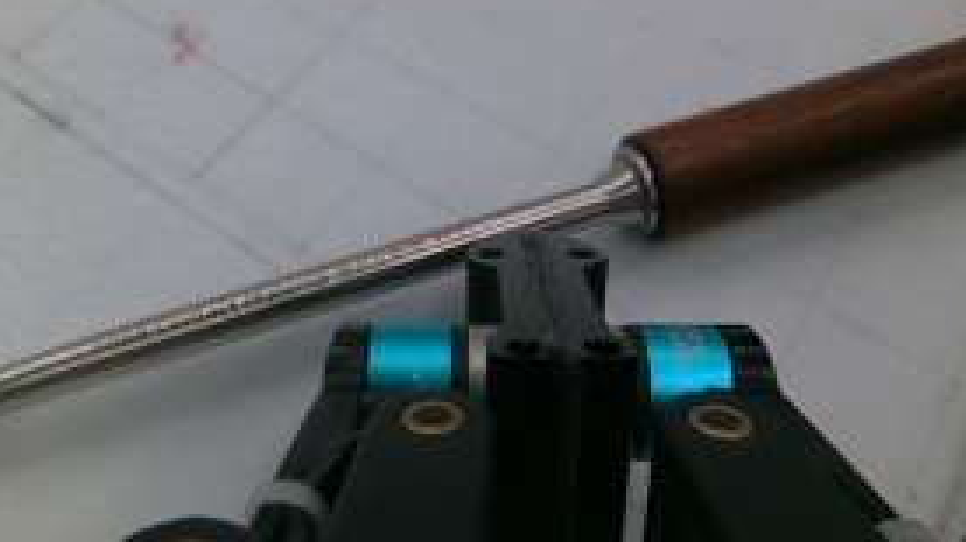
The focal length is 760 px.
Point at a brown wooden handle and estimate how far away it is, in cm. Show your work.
Position in the image: (736, 155)
Endpoints: (908, 56), (934, 139)
Size in the image = √((934 − 908)² + (139 − 56)²) = 87 px
Actual size ≈ 1.5 cm
Distance from the camera = focal length × actual size / size in the image = 760 × 1.5 / 87 = 13.1 cm
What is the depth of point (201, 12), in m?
0.146
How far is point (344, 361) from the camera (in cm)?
8.4
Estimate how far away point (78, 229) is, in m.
0.123
